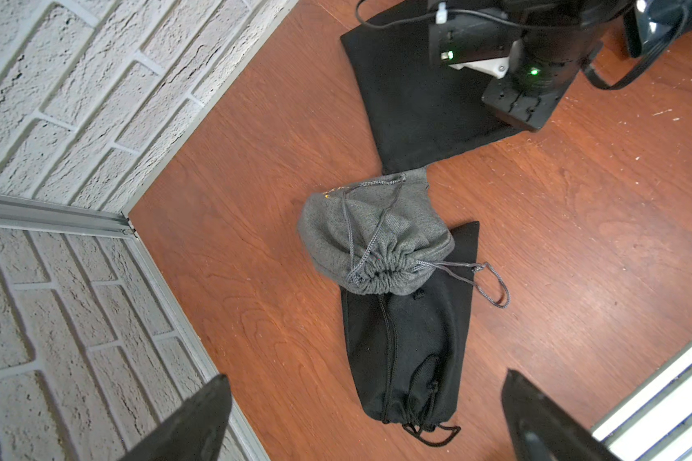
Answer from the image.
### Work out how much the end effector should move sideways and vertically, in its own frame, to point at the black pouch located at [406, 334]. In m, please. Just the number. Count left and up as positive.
(-0.041, -0.147)

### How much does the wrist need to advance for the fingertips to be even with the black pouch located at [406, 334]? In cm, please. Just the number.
15.6

